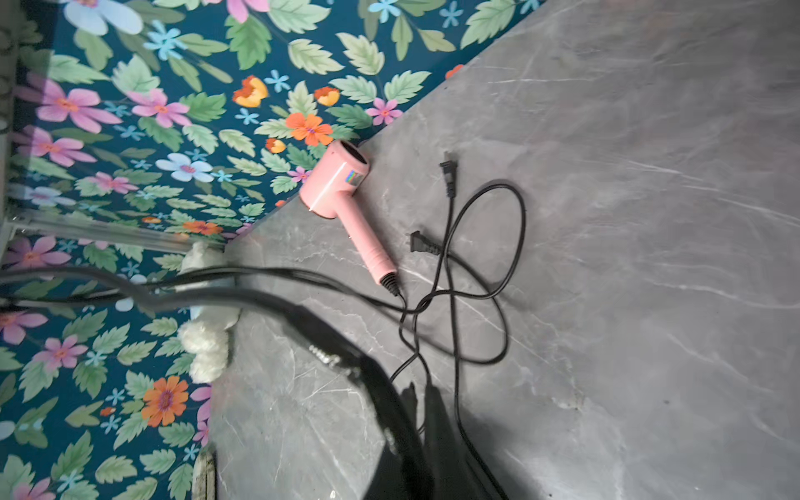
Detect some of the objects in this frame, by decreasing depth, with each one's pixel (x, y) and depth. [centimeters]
- white fluffy object: [205, 336]; 54.7 cm
- pink hair dryer: [329, 189]; 45.2 cm

